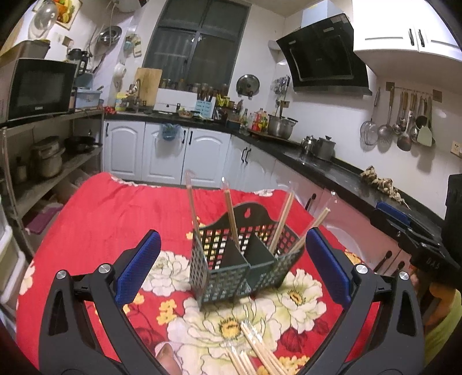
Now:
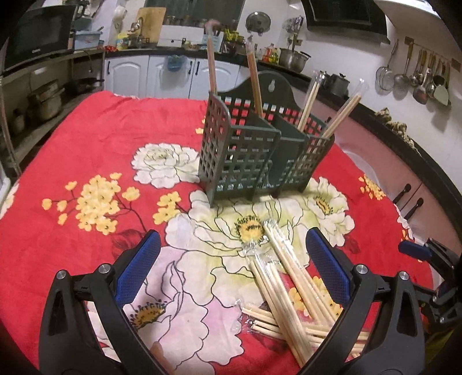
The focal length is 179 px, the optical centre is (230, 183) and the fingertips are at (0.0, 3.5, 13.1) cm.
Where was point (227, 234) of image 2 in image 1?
[212, 332]
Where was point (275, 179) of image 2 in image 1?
[253, 284]
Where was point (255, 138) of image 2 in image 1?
[230, 272]
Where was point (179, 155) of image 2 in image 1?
[173, 264]
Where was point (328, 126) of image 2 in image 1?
[298, 240]
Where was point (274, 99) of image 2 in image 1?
[250, 222]
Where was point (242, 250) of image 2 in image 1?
[223, 342]
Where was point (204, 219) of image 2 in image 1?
[195, 321]
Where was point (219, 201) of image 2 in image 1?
[207, 306]
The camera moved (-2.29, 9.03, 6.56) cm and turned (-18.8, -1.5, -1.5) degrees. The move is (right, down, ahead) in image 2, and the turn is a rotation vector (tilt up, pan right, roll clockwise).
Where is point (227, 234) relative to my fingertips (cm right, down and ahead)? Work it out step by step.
Match in image 1: (212, 332)
Lens distortion: too large to triangulate
Depth ≈ 19.1 cm
Right of the camera ≈ -0.4 cm
Down from the camera ≈ 5.6 cm
Offset = (right, down, depth) − fingertips = (-0.4, 5.6, 19.1) − (0.0, 3.5, 13.1) = (-0.4, 2.1, 6.0) cm
Between the fingers? no
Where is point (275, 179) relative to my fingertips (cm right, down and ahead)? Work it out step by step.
Match in image 1: (253, 284)
Lens distortion: too large to triangulate
Depth ≈ 25.0 cm
Right of the camera ≈ 6.5 cm
Down from the camera ≈ -0.6 cm
Offset = (right, down, depth) − fingertips = (6.5, -0.6, 25.0) − (0.0, 3.5, 13.1) = (6.5, -4.1, 11.9) cm
Between the fingers? no
